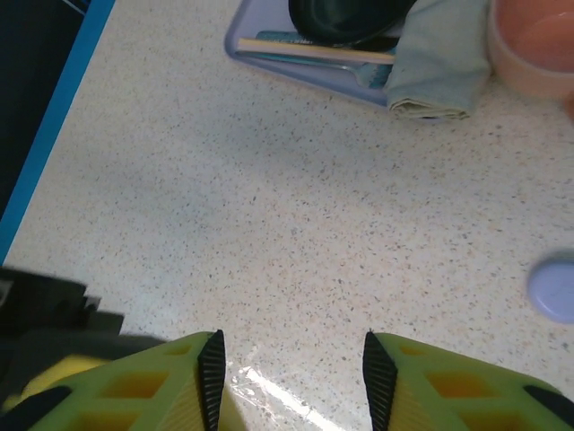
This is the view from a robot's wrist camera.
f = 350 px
How far must you still advance to be level with the grey cloth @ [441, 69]? Measure in metres. Answer in JSON.

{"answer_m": 0.272}

The pink cup — depth? Measure in metres. Answer in JSON.

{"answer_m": 0.309}

how much to nudge the hand left or right for the grey cloth
Measure in metres. Answer in JSON. Count left as positive.

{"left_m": -0.135}

How far must I translate sideways so my jaws align with the pink cup? Measure in metres. Answer in JSON. Count left as positive.

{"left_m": -0.213}

